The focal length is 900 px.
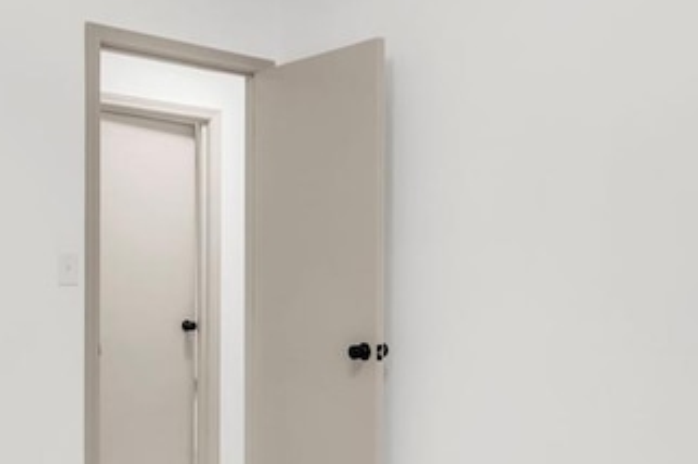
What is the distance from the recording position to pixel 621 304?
2.64 m

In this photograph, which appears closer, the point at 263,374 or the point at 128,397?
the point at 263,374

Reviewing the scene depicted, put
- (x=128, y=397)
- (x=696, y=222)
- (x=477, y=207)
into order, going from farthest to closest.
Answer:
(x=128, y=397), (x=477, y=207), (x=696, y=222)

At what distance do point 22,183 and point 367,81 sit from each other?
1.23m

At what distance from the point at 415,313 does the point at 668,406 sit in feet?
3.13

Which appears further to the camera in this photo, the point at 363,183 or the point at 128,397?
the point at 128,397

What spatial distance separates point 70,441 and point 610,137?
6.66 feet

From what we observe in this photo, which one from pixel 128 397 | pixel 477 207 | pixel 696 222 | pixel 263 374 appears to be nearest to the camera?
pixel 696 222

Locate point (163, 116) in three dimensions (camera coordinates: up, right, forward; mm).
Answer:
(583, -938, 4510)

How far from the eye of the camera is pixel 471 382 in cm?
300

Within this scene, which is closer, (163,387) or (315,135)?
(315,135)

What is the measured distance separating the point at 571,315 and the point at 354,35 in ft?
4.61

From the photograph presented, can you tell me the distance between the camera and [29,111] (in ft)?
9.81

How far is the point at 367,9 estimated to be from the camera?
344cm

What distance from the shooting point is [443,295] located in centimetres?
310

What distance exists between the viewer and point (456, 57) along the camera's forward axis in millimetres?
3116

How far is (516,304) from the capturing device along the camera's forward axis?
9.48 ft

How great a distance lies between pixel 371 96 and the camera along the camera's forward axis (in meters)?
3.14

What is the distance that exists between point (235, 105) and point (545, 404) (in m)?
2.62

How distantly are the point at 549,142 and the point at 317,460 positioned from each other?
4.68ft

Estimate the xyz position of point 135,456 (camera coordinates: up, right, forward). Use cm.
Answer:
(-113, -108, 441)

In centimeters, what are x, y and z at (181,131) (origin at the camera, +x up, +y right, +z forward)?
(52, -88, 467)

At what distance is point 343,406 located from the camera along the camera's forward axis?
321 cm
